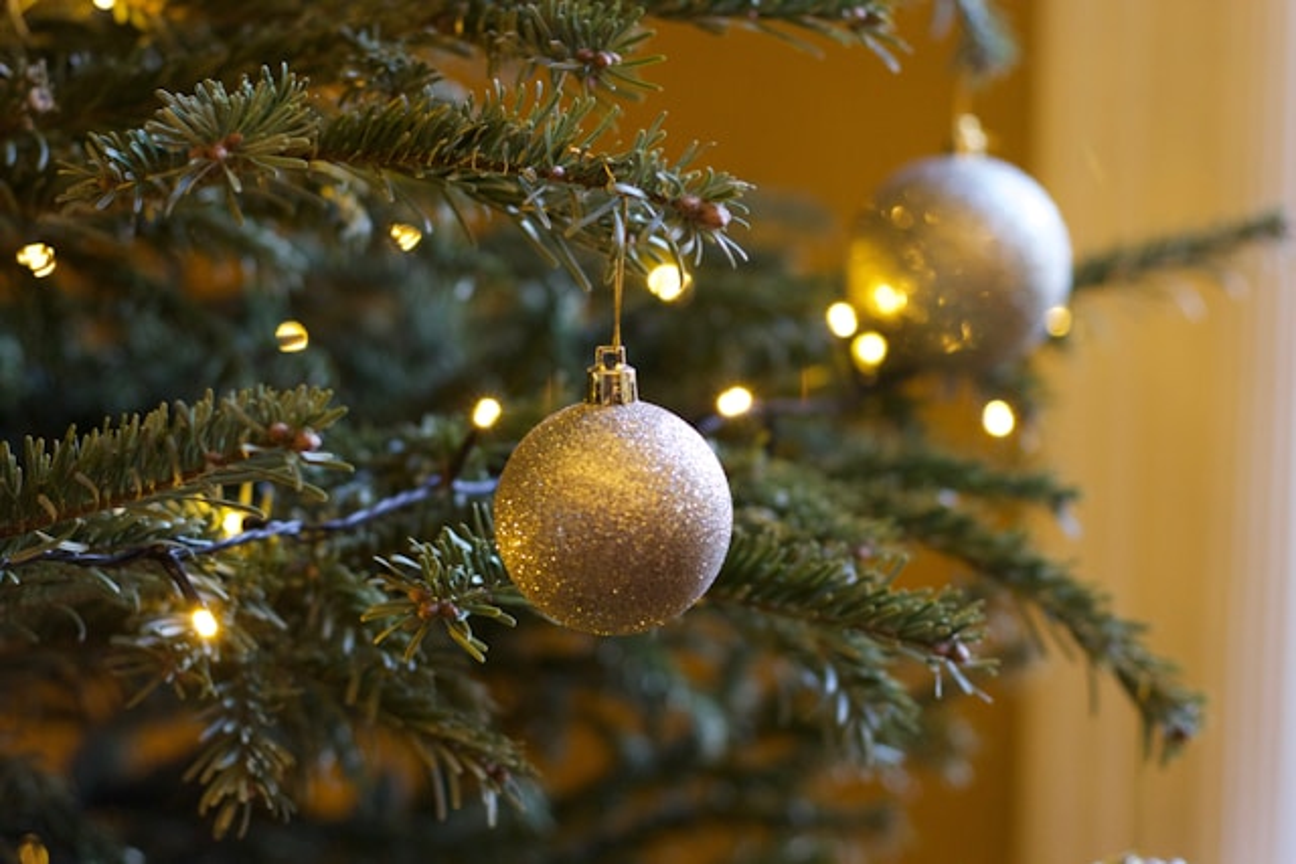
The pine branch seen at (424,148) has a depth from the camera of 59.5 centimeters.
